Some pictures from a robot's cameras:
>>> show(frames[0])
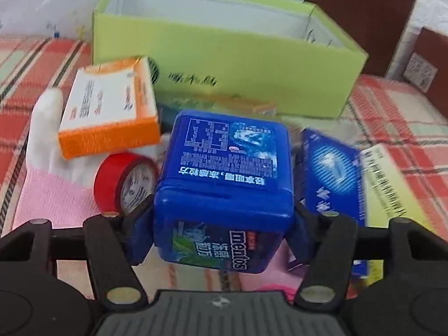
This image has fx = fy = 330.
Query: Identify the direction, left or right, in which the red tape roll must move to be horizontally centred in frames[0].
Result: right
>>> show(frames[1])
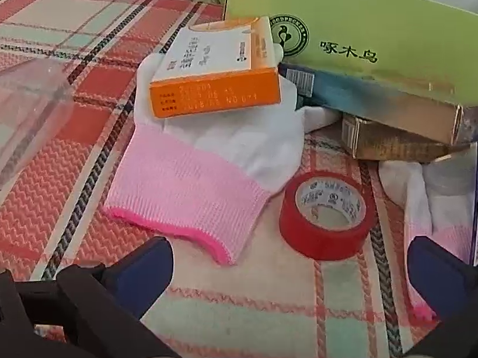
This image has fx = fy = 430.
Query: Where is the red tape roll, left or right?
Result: right
